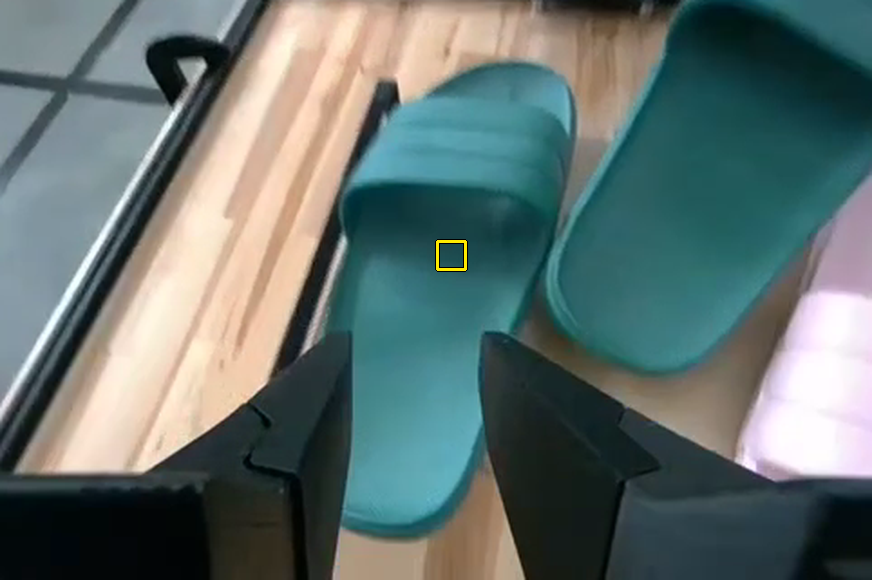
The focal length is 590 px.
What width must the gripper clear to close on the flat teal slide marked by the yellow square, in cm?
8.5cm
